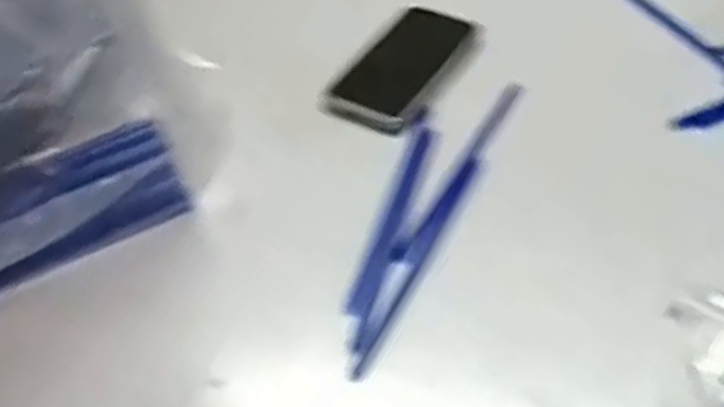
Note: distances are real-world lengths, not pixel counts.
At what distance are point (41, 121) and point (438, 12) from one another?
1.235 ft

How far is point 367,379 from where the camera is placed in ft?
1.88

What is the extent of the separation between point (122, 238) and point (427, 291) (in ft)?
0.70

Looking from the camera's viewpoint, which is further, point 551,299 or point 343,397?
point 551,299

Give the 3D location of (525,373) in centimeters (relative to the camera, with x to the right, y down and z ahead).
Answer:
(10.2, 10.6, 59.3)

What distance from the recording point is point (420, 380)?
0.57m

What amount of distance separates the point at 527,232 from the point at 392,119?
15.8 cm

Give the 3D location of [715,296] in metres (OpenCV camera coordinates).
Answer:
(0.226, 0.059, 0.608)

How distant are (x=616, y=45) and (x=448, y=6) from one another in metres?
0.15

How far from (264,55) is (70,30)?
0.18 meters

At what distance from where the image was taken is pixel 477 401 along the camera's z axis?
57.1cm

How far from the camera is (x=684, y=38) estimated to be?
2.683 feet

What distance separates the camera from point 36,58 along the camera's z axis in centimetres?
62.4

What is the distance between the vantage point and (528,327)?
611 mm

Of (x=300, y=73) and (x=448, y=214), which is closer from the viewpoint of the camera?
(x=448, y=214)

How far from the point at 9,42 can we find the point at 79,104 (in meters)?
0.09

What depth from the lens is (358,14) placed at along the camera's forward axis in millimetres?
813

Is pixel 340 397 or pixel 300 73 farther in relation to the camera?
pixel 300 73

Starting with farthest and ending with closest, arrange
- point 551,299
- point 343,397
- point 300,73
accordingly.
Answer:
point 300,73 > point 551,299 > point 343,397

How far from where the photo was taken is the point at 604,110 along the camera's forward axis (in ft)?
2.45

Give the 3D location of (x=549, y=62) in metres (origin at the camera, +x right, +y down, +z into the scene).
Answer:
(0.161, -0.122, 0.799)

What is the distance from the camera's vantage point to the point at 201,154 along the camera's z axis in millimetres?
713

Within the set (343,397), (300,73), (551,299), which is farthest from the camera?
(300,73)
